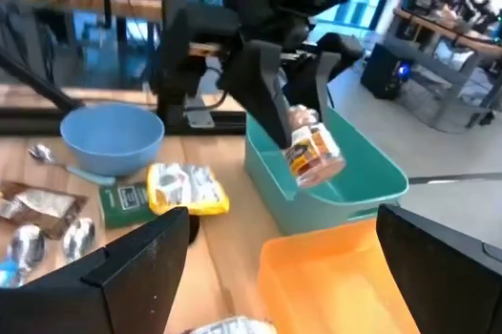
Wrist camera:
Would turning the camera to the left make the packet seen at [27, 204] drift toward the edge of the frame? no
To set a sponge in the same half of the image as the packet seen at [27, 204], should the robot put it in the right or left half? left
